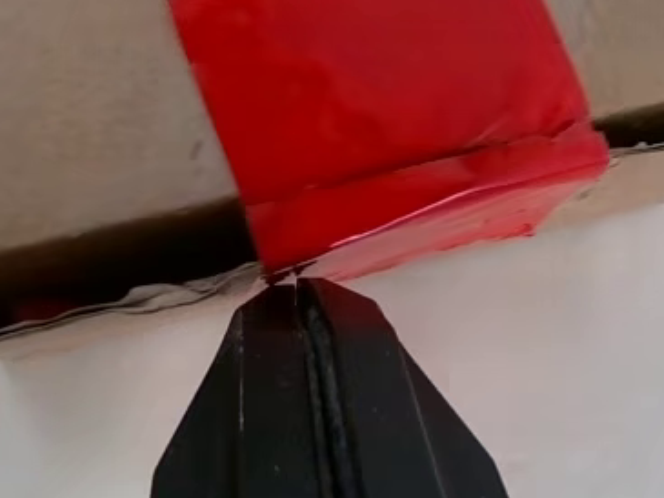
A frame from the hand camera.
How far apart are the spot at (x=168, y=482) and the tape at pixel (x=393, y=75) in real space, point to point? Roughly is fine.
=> 54 millimeters
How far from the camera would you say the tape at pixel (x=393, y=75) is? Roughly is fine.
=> 88 millimeters
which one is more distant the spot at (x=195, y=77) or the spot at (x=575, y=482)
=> the spot at (x=575, y=482)
